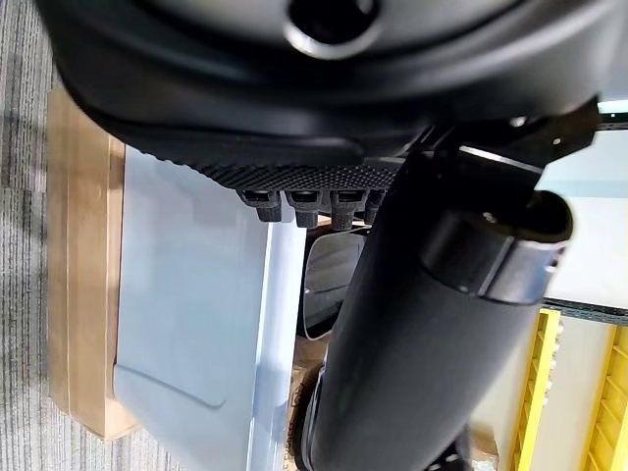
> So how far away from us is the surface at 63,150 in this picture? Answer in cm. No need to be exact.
47cm
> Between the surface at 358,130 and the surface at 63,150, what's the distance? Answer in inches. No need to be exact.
24in
